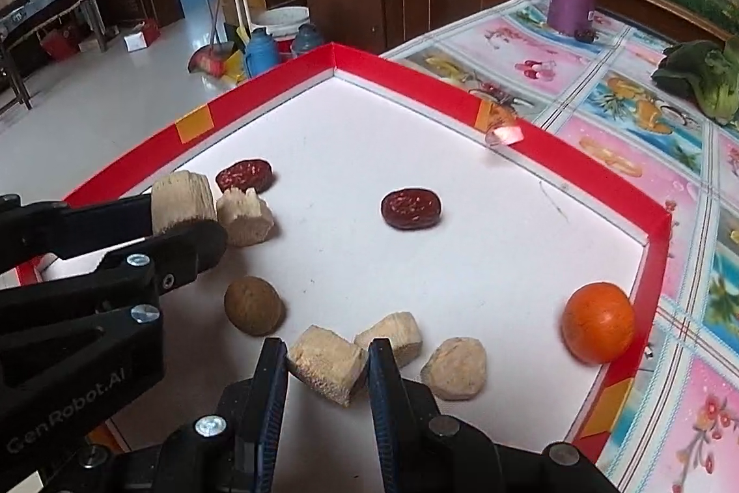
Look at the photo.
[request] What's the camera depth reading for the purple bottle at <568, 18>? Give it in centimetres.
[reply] 37.3 centimetres
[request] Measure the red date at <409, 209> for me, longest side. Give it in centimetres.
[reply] 2.9 centimetres
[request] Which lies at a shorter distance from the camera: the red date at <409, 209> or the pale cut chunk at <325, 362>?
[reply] the pale cut chunk
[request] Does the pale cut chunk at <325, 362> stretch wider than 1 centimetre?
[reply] yep
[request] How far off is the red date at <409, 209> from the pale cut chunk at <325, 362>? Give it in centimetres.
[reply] 9.6 centimetres
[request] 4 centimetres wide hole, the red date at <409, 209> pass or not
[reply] yep
